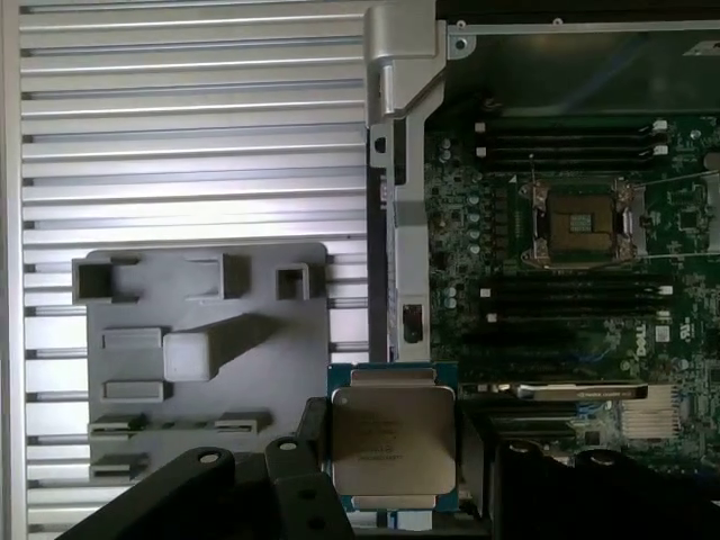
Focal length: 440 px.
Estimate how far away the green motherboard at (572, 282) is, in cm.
37.5
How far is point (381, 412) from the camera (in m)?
0.137
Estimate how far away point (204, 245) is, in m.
0.397
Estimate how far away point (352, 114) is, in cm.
39.4
